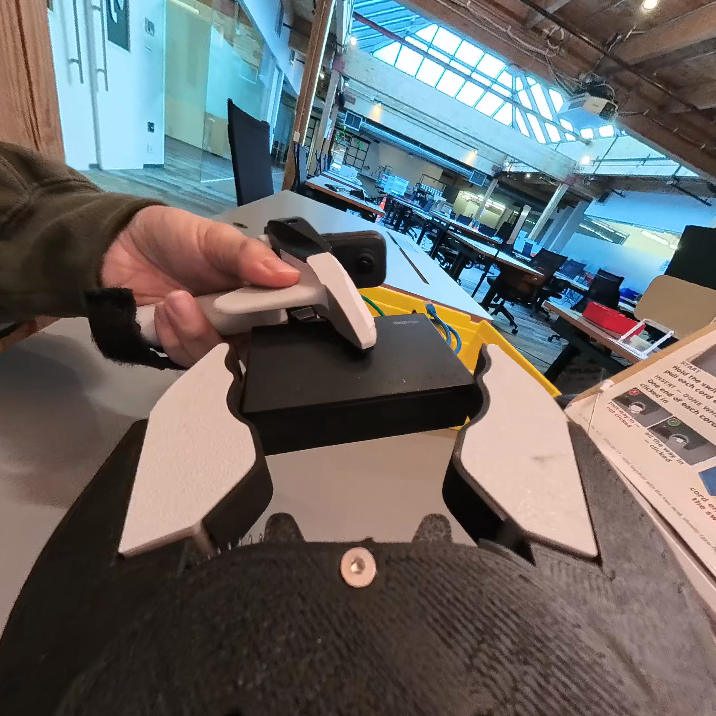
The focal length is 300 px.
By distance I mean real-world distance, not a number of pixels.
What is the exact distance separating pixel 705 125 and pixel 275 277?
7.17 metres

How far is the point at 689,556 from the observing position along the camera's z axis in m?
0.20

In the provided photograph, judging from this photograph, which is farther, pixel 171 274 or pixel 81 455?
pixel 81 455

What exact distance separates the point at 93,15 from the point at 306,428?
4963 mm

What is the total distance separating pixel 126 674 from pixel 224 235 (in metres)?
0.16

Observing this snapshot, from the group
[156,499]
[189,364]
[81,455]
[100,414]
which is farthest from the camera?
[100,414]

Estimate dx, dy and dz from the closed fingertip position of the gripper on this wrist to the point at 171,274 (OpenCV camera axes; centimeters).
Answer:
(-10.7, -4.0, 2.8)

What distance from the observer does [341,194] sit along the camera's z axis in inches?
102.74

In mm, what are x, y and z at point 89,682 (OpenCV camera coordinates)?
(-35, 42, 39)

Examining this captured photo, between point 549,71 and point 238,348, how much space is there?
6048mm

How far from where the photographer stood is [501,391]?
0.311 feet

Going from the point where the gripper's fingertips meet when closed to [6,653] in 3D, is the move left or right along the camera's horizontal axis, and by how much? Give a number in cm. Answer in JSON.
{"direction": "left", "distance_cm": 5.2}

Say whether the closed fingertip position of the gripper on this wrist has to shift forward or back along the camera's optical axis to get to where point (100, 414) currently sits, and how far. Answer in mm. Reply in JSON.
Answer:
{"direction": "forward", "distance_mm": 111}

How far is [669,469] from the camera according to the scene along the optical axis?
0.24 metres

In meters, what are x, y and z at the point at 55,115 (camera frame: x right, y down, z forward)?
(-0.616, -0.493, 0.611)

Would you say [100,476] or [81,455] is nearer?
[100,476]

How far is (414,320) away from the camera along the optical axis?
0.14m

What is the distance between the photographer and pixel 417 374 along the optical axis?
4.44 inches

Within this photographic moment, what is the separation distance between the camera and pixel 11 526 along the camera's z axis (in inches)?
7.04

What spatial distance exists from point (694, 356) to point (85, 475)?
52.3 cm

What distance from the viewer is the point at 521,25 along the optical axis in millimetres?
3808

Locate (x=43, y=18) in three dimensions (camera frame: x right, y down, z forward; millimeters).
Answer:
(-568, -614, 543)

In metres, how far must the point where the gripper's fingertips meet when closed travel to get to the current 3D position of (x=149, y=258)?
0.13

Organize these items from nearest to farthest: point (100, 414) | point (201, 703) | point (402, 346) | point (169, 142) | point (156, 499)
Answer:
point (201, 703) < point (156, 499) < point (402, 346) < point (100, 414) < point (169, 142)

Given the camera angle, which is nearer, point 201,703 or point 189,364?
point 201,703

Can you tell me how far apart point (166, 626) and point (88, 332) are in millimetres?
396

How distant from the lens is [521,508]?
6.3 cm
